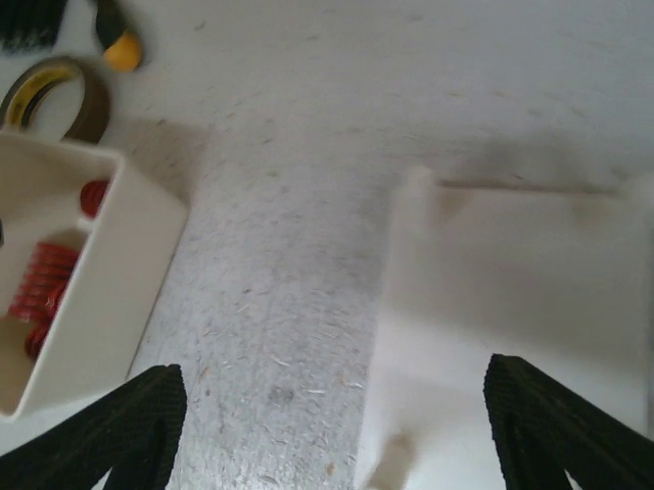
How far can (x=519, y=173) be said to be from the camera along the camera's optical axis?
21.9 centimetres

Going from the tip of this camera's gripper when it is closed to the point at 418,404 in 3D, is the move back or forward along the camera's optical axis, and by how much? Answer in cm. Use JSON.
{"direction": "forward", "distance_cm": 11.1}

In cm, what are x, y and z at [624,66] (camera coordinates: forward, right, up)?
(21.6, 16.6, 9.7)

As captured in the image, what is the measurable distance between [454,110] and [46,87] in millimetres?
342

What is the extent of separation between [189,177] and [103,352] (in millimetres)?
127

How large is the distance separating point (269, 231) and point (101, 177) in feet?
0.398

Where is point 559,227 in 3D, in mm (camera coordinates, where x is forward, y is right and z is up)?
(207, 124, 9)

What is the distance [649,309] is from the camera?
187mm

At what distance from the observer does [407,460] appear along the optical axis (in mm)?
202

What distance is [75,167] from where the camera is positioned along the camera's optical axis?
26.3 centimetres

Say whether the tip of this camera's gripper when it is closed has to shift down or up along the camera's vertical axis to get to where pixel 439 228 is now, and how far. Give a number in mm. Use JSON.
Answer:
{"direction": "up", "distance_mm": 42}

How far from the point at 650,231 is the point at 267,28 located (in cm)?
27.6

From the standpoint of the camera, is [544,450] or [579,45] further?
[579,45]

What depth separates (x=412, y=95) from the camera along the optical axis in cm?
24.9

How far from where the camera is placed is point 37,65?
33.4cm

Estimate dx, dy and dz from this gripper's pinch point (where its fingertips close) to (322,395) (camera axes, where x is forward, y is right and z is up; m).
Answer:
(0.126, -0.002, -0.052)

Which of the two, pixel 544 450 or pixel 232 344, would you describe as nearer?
pixel 544 450

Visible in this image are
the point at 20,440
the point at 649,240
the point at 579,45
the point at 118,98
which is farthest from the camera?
the point at 118,98

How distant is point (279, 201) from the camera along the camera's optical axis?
0.257 m

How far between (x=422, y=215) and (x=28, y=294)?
26.4 centimetres

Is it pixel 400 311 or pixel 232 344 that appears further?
pixel 232 344

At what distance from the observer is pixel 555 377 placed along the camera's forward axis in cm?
19.2

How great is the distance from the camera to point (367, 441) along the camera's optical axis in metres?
0.209

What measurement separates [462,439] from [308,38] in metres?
0.271

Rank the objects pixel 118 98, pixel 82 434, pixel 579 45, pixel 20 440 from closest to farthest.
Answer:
pixel 82 434 < pixel 579 45 < pixel 20 440 < pixel 118 98

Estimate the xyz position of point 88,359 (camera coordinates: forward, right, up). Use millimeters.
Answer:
(222, -133, -66)

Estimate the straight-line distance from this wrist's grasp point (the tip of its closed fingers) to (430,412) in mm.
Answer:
133
